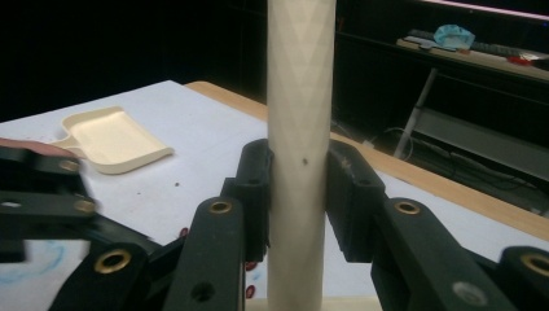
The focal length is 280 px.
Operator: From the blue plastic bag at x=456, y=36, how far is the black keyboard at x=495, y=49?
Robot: 0.212 metres.
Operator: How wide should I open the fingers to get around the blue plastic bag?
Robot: 0.079 metres.
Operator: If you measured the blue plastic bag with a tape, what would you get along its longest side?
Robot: 0.141 metres.
